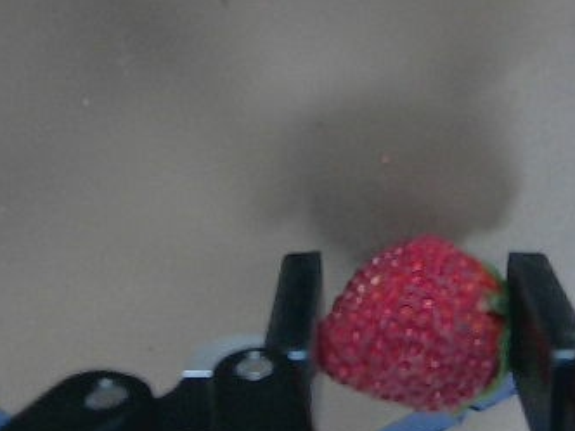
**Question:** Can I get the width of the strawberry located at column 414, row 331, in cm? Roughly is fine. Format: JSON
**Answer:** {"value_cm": 3}

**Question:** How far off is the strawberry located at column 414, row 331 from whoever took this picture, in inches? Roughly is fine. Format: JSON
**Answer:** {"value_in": 5}

